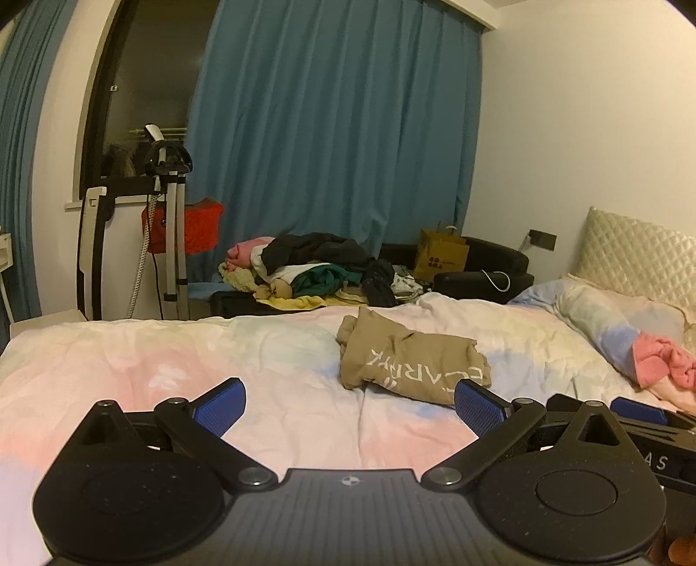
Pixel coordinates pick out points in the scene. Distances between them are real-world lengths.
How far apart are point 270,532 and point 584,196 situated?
1820 mm

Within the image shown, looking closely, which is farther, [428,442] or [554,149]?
[554,149]

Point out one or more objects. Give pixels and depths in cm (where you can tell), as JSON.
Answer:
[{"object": "curtain", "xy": [331, 131], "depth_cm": 156.2}, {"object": "rolled blanket", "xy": [609, 322]}, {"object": "bed", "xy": [131, 348], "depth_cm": 50.0}, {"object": "headboard", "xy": [640, 257]}, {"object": "steamer stand", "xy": [168, 218], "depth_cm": 97.0}, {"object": "shirt", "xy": [411, 364], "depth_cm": 56.2}]

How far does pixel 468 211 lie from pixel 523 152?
1.896 feet

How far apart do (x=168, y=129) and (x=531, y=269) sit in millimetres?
2194

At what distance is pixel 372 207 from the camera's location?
1.796m

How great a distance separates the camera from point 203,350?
1.904ft

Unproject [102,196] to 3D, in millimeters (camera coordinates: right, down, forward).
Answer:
(-928, -378, 902)

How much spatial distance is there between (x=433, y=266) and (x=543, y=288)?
29.34 inches

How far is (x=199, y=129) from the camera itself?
4.218ft

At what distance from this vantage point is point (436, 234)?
1.869 meters

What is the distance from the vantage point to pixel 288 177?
1582 millimetres

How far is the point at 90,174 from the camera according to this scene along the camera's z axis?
1263 mm

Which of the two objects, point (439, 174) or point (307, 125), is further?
point (439, 174)

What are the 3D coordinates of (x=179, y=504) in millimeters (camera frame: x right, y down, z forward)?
(-33, 40, 46)

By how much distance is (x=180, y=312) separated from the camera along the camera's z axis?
3.893 feet

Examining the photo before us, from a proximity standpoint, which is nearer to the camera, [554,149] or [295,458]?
[295,458]

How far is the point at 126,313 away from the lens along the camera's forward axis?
4.803ft
